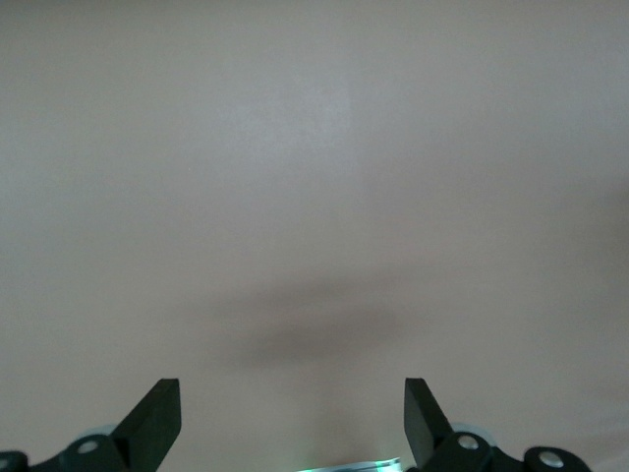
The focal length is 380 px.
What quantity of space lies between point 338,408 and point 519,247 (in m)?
0.423

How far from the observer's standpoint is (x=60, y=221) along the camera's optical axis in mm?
620

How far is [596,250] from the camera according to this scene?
25.63 inches

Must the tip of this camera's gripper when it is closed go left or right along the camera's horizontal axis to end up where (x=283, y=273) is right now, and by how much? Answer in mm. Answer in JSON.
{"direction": "left", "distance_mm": 47}

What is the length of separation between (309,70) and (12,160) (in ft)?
1.627

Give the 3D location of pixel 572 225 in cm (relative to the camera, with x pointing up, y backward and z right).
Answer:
(2.5, -64.4, 43.5)

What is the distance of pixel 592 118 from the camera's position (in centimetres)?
61.9

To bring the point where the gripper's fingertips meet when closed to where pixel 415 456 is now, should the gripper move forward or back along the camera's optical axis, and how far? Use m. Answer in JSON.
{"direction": "back", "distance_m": 0.023}

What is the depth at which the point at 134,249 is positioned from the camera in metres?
0.630

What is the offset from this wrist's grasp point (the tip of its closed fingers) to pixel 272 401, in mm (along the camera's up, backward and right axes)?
(-224, -510, -69)

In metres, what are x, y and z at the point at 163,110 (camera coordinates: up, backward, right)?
(0.205, -0.600, -0.244)

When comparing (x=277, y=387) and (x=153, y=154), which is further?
(x=277, y=387)

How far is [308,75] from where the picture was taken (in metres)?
0.598

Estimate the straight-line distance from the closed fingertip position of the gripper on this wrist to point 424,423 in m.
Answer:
0.063

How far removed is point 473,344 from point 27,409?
79.3cm

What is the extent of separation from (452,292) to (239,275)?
366 millimetres

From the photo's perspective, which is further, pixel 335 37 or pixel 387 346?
pixel 387 346

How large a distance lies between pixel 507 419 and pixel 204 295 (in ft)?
1.936

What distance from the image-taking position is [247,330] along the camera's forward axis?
65.5cm

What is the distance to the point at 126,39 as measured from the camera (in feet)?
1.913

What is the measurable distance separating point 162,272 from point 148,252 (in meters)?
0.041

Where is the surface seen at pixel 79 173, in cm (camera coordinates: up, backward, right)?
(10.8, -61.1, -38.5)

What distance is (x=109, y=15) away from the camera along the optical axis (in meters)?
0.577

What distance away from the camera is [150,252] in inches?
24.86
